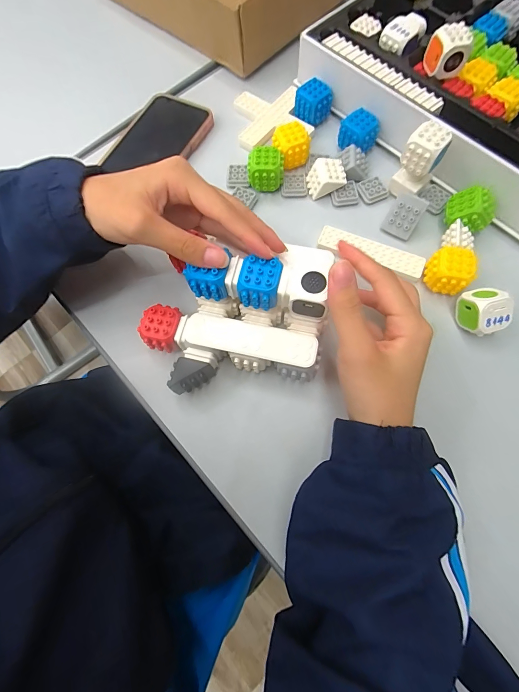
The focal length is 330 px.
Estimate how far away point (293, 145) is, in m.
0.333
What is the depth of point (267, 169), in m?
0.326
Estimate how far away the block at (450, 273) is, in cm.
29.8
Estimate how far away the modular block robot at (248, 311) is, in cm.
26.2
